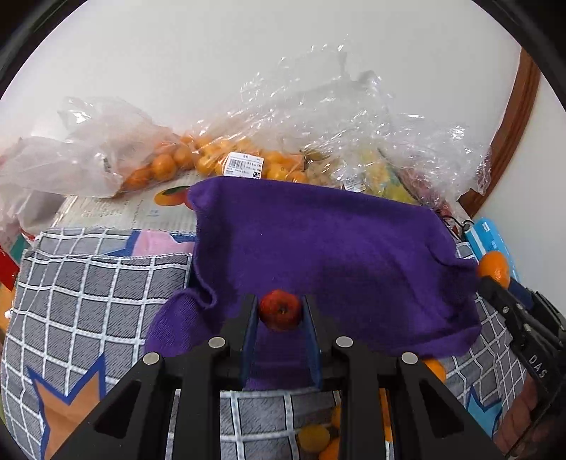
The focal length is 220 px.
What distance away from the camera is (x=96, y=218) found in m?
0.215

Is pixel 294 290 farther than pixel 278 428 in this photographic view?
Yes

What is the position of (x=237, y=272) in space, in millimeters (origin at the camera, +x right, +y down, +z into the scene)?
(-40, 26, 207)

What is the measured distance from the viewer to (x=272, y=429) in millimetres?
125

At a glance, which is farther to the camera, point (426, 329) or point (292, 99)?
point (292, 99)

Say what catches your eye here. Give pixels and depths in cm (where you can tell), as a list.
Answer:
- purple towel (318, 247): 24.3 cm
- small red apple-like fruit (279, 310): 11.3 cm
- orange (493, 267)

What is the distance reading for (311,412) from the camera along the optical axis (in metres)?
0.138

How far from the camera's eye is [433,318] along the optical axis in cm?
20.3

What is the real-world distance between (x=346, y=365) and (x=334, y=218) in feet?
0.746

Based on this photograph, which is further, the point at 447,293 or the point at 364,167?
the point at 364,167

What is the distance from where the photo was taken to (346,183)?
0.953ft

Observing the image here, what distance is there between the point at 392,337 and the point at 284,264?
0.451 ft

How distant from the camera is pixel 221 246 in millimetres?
215

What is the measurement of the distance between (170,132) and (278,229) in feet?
0.786

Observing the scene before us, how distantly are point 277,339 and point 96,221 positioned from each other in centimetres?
26.8

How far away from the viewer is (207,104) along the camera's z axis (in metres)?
0.283

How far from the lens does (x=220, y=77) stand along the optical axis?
252 millimetres

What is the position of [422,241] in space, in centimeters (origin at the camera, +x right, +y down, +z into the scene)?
(21.9, -0.8, 28.3)
